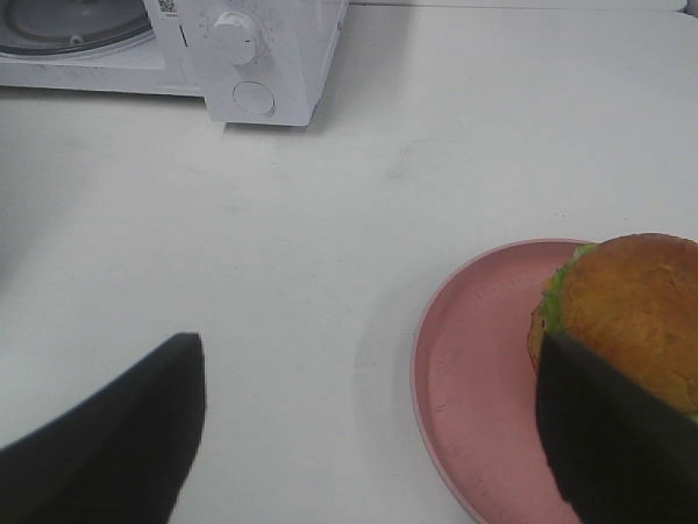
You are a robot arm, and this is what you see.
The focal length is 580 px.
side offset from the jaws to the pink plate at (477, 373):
right: 7.2cm
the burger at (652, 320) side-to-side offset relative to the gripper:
right: 13.9cm
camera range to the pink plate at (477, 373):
37.8cm
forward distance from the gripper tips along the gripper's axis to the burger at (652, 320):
14.6cm
